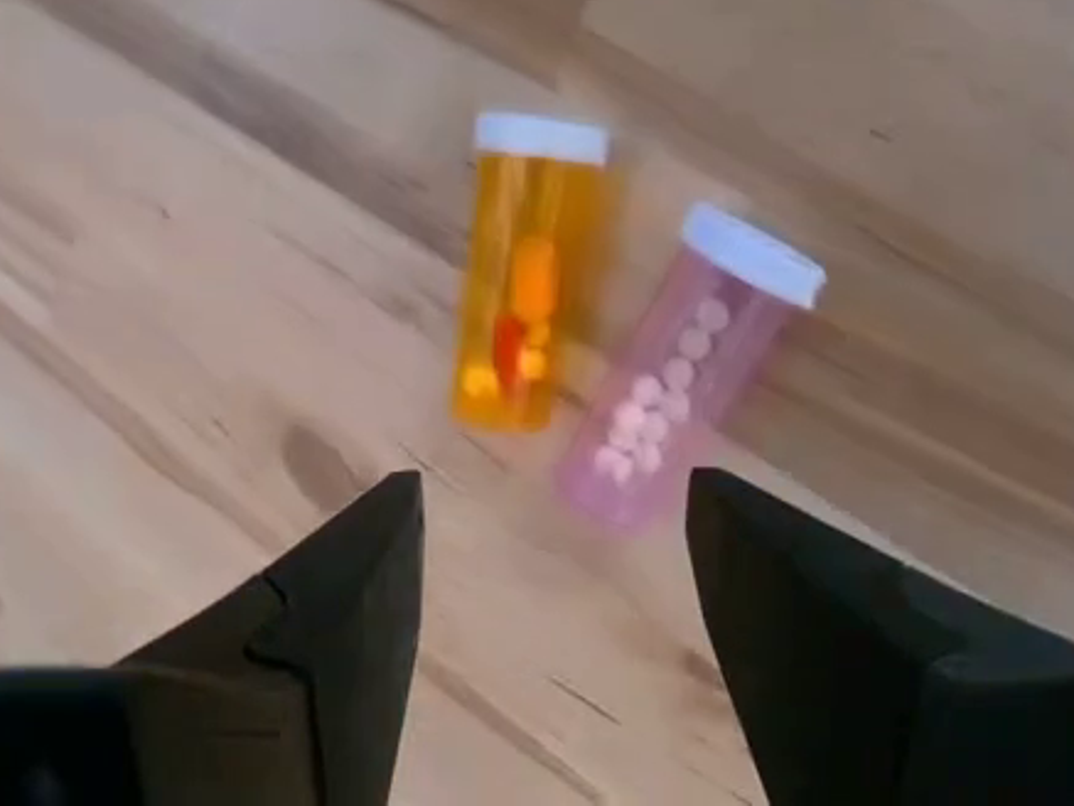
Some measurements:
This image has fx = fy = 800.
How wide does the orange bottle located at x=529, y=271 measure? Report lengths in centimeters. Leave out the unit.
2.9

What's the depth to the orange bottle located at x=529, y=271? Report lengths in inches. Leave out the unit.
6.6

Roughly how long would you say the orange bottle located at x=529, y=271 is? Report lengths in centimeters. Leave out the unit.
6.7

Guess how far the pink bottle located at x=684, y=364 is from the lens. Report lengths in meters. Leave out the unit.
0.163

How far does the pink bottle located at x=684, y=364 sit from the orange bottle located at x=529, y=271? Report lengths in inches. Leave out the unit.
1.5

